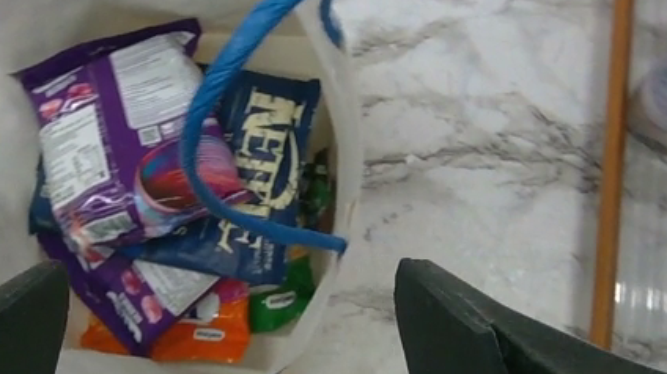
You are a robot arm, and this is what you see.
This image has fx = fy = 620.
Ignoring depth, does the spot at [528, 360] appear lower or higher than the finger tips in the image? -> Lower.
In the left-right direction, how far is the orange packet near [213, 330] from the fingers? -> Left: 0.022 m.
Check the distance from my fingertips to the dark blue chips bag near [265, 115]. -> About 0.272 m.
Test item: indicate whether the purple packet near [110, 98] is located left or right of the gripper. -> Left.
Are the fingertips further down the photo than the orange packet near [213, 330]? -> No.
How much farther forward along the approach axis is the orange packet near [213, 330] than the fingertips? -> About 0.110 m.
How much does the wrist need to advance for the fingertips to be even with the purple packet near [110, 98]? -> About 0.230 m.
